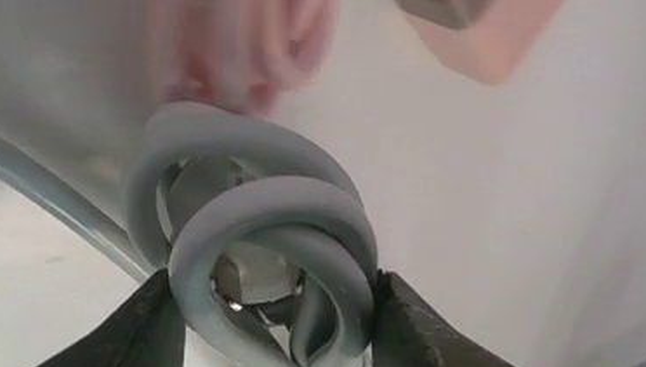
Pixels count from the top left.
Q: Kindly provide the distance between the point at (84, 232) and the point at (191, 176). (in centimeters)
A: Approximately 3.6 cm
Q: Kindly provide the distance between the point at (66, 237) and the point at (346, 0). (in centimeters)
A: Approximately 9.2 cm
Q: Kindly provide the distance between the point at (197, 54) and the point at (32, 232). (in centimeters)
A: Approximately 5.4 cm
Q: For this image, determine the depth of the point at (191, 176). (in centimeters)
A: Approximately 14.5 cm
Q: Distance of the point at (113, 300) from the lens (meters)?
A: Approximately 0.185 m
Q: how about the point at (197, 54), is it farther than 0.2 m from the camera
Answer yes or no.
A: No
